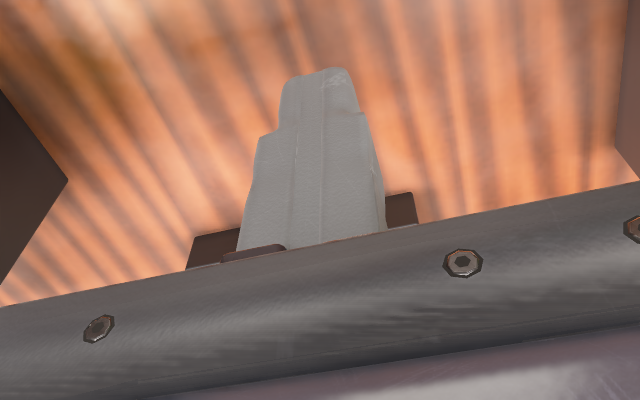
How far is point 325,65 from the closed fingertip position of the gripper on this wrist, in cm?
10.0

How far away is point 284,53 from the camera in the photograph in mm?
243

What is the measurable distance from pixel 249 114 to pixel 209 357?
0.704ft

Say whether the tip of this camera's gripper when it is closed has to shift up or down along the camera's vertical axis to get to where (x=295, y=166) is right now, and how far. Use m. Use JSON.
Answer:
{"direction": "down", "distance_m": 0.023}

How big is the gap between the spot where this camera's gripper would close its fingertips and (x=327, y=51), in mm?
98

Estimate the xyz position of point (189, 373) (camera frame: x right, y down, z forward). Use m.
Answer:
(-0.016, 0.021, 0.061)

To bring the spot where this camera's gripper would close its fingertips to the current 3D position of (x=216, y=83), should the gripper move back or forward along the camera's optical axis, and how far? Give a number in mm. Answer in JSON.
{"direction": "forward", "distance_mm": 101}

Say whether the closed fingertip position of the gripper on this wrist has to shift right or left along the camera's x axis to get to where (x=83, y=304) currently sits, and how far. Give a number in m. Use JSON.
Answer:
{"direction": "left", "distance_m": 0.036}

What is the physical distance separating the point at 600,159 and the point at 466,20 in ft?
0.39

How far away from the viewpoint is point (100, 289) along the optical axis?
3.05 inches

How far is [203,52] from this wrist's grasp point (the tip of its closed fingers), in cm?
11.5

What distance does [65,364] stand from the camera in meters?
0.07

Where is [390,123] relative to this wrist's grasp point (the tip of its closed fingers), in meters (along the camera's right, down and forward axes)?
(0.036, -0.010, 0.114)

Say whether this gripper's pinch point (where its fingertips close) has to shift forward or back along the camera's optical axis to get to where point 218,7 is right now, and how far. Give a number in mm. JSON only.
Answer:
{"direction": "forward", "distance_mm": 77}

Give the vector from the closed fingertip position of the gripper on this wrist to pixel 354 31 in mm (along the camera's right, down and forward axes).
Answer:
(15, -49, 83)

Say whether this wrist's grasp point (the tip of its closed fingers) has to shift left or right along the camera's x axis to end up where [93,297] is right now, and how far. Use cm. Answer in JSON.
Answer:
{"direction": "left", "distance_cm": 3.5}

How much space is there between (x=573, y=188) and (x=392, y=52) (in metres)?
0.14

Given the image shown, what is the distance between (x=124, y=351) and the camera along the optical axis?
6.6cm

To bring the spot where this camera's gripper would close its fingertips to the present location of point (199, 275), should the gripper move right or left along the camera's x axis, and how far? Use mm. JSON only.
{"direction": "left", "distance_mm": 18}

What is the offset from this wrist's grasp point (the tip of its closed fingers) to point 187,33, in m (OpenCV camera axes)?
(-0.063, -0.048, 0.085)
